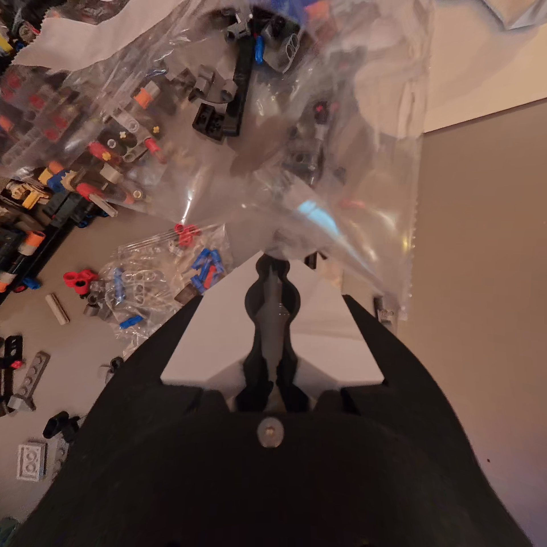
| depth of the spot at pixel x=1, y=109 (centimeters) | 13.2 |
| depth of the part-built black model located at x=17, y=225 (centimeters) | 14.5 |
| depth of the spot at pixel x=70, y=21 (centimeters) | 12.7 |
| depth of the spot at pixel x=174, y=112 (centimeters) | 15.1 |
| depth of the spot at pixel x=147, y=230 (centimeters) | 16.0 |
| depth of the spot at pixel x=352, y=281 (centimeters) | 15.3 |
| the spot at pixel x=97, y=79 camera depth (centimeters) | 11.9 |
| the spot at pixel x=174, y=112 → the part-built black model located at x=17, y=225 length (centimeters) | 12.3 |
